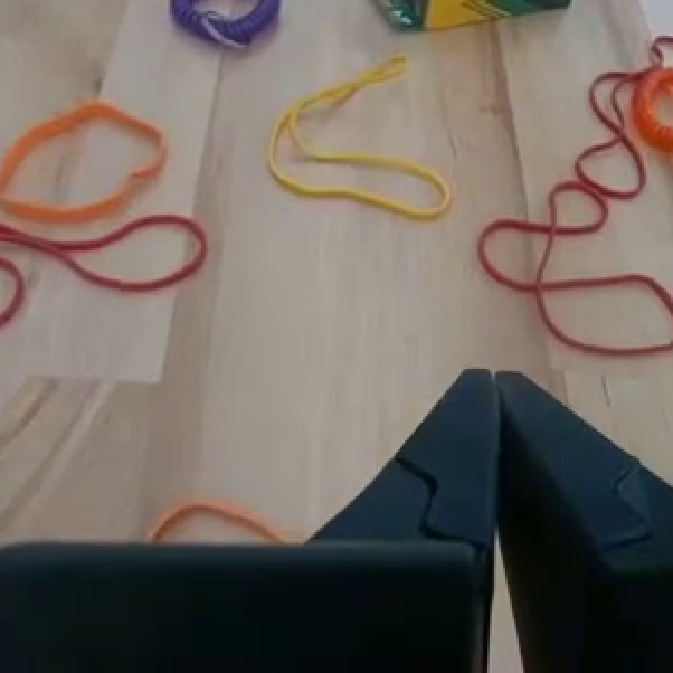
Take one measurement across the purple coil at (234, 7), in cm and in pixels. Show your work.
Physical size ≈ 5.1 cm
Endpoints: (171, 7), (280, 7)
Apparent size = 280 - 171 = 109 px
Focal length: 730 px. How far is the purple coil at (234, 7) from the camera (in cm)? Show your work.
Depth = focal length × physical size / apparent size = 730 × 5.1 / 109 = 34.2 cm
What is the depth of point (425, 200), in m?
0.310
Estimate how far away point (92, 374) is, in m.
0.237
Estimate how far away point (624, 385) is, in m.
0.278
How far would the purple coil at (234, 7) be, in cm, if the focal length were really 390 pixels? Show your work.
Depth = focal length × physical size / apparent size = 390 × 5.1 / 109 = 18.2 cm
